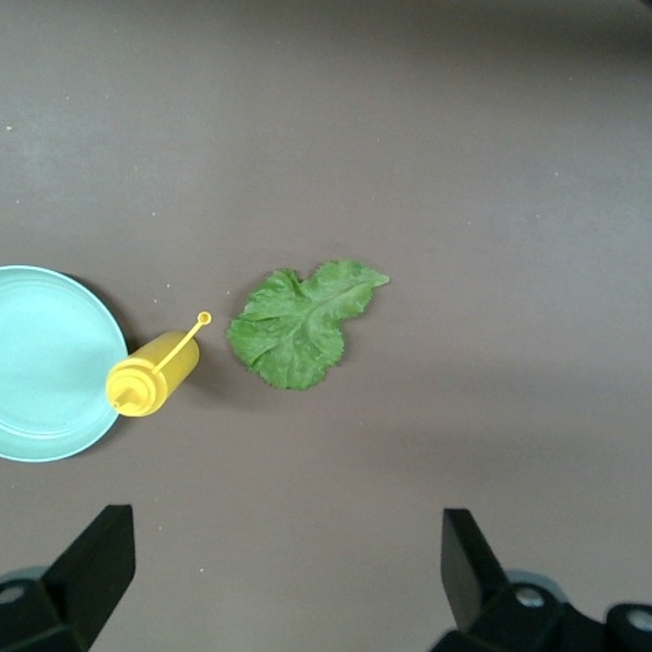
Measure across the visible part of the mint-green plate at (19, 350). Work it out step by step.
Actual span ≈ 19.5 cm
Edge pixels: (8, 457), (36, 269)
Span in pixels = √((36 - 8)² + (457 - 269)²) = 190 px
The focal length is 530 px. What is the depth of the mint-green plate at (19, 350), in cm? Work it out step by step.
Distance from the camera = focal length × actual span / span in pixels = 530 × 19.5 / 190 = 54.4 cm
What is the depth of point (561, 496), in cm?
59.4
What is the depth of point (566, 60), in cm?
52.3
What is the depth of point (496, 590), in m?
0.111
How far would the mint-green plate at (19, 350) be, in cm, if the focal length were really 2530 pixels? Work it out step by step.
Distance from the camera = focal length × actual span / span in pixels = 2530 × 19.5 / 190 = 259.7 cm
